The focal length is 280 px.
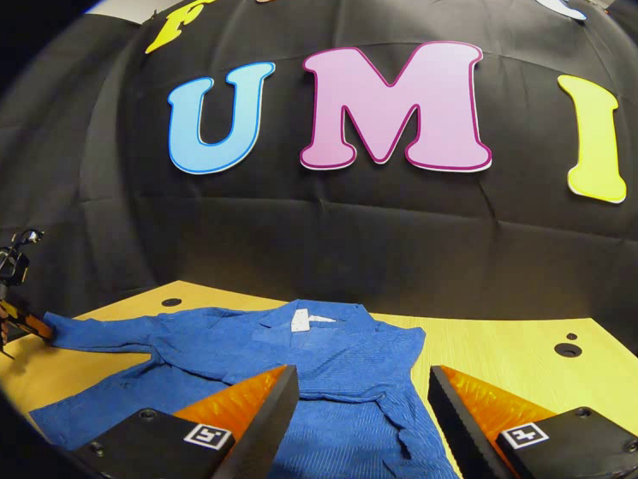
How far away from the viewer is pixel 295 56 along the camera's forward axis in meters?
0.47

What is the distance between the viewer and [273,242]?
591mm

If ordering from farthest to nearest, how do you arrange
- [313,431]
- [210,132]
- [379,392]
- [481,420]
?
1. [210,132]
2. [379,392]
3. [313,431]
4. [481,420]

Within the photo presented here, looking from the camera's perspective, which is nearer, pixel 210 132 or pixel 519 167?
pixel 519 167

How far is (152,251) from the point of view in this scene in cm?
78.8

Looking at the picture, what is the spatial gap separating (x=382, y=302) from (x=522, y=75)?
595mm

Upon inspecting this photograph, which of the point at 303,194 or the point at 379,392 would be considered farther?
the point at 303,194

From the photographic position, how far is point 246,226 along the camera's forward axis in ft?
1.99

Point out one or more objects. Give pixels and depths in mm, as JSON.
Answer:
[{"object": "wooden table", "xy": [539, 374], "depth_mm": 246}, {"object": "garment", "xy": [333, 392], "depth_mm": 285}]

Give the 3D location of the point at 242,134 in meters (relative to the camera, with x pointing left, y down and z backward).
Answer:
(0.172, -0.255, -0.543)

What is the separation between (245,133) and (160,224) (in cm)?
42.1

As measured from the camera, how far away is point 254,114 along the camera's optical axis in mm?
524

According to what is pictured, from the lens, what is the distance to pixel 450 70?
35.9 cm

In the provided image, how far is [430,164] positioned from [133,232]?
89.4cm

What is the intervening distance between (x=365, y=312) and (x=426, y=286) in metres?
0.13

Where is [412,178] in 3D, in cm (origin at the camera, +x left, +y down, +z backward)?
(-15.7, -12.0, -44.1)

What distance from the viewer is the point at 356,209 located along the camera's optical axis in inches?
19.57

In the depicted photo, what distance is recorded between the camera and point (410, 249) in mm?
478
